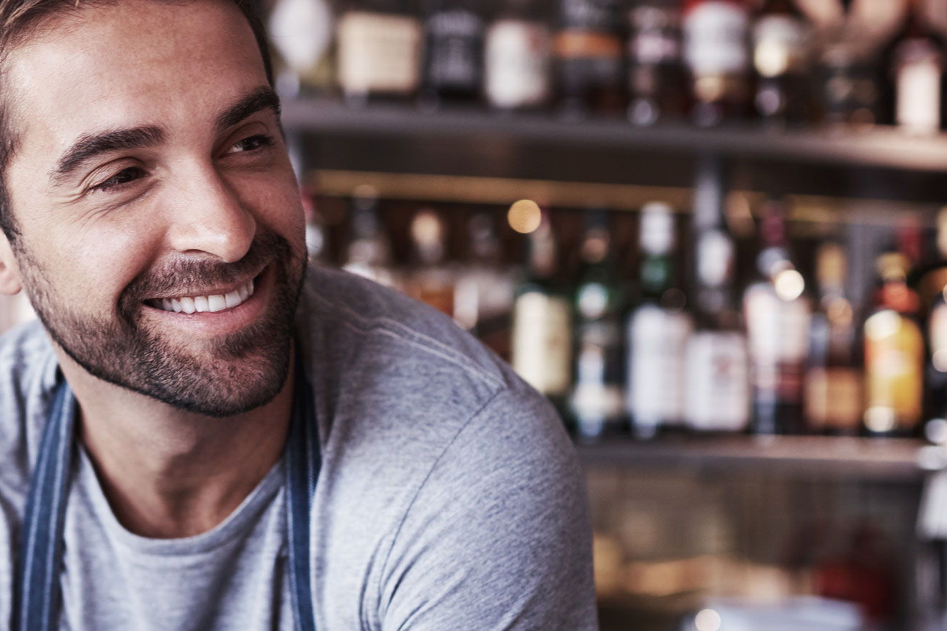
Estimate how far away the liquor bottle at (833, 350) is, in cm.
218.4
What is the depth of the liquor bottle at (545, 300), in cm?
213.5
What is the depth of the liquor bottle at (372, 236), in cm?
214.6
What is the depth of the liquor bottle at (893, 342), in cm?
220.1
